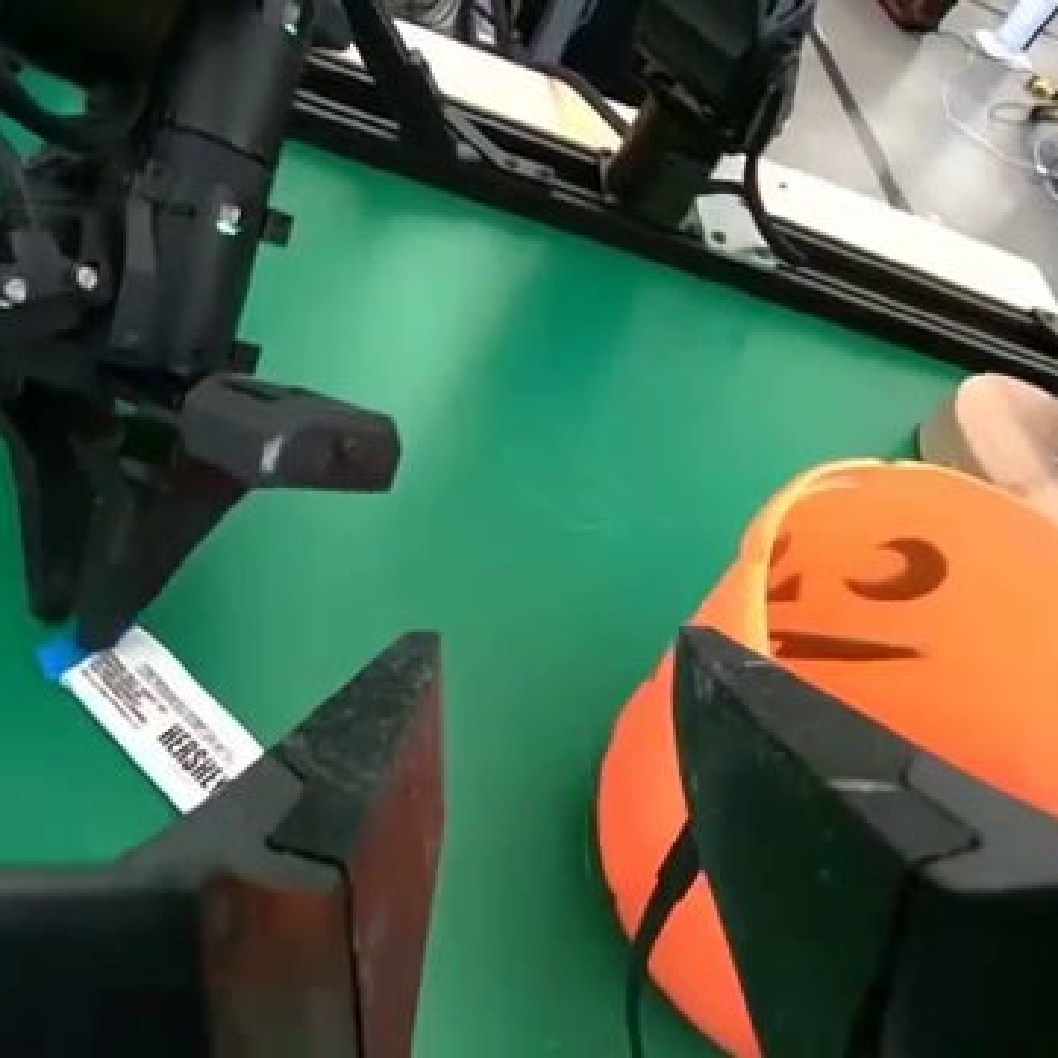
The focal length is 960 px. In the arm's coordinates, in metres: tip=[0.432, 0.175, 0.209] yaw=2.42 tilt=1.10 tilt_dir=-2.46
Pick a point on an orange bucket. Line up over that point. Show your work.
Orange bucket: at (938, 721)
Spot straight below the gripper: below the picture
Gap right in the picture ≈ 0.223 m
Gap up in the picture ≈ 0.115 m
Picture right, in the arm's axes = (cos(yaw), sin(yaw)) = (cos(2.42), sin(2.42)) = (-0.751, 0.661)
Picture up, in the arm's axes = (-sin(yaw), cos(yaw)) = (-0.661, -0.751)
Move = gap right × picture right + gap up × picture up = 0.223 × (-0.751, 0.661) + 0.115 × (-0.661, -0.751) = (-0.243, 0.061) m
New position = tip + move = (0.432, 0.175) + (-0.243, 0.061) = (0.189, 0.236) m
Length of the move = √((-0.243)² + 0.061²) = 0.251 m
Lined up already (within 0.02 m)? 0.251 ≥ 0.02, so no
